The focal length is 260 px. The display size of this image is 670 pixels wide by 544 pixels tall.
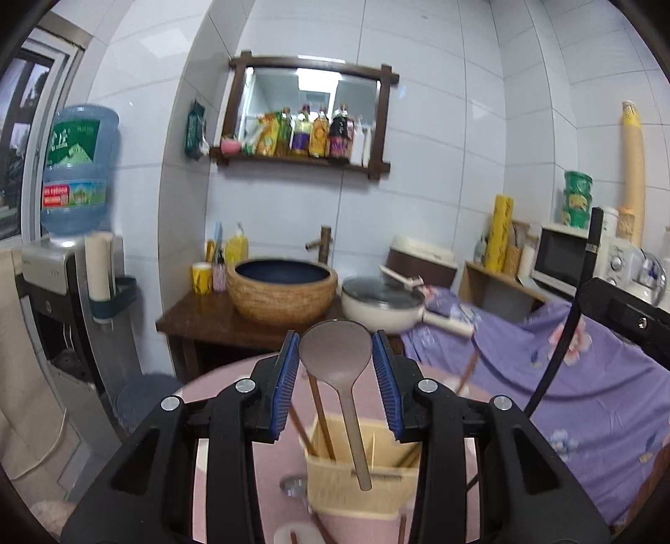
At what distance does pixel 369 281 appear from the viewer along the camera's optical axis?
0.924 metres

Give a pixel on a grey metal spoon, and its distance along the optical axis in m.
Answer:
(337, 355), 0.126 m

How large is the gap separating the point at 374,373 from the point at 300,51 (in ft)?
4.425

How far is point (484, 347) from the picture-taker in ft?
2.307

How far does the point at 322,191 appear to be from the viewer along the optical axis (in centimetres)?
108.2

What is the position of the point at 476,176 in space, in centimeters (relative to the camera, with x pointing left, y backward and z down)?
(-73.8, -113.3, -48.6)

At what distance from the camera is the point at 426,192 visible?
113.1 centimetres

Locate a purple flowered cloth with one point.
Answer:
[586, 376]

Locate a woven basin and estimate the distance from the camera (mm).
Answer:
[282, 288], 716 mm

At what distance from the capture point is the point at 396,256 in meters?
1.001

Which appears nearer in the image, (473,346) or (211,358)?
(473,346)

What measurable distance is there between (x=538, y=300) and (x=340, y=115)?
114.8 centimetres

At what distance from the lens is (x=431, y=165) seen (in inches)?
43.25

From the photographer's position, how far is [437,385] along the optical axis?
0.077 metres

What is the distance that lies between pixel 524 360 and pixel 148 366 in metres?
1.355

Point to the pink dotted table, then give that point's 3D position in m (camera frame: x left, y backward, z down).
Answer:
[269, 462], at (0.104, -0.319, 0.308)

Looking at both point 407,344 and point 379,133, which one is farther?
point 379,133

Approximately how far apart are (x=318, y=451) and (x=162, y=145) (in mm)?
850

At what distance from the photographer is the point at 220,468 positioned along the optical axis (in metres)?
0.044

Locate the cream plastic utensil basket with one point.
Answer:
(356, 487)

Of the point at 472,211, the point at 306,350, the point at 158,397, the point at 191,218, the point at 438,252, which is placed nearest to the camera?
the point at 306,350

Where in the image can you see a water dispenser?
(63, 293)

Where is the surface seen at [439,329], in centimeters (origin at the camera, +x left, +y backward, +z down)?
(-33.8, -77.1, 19.0)
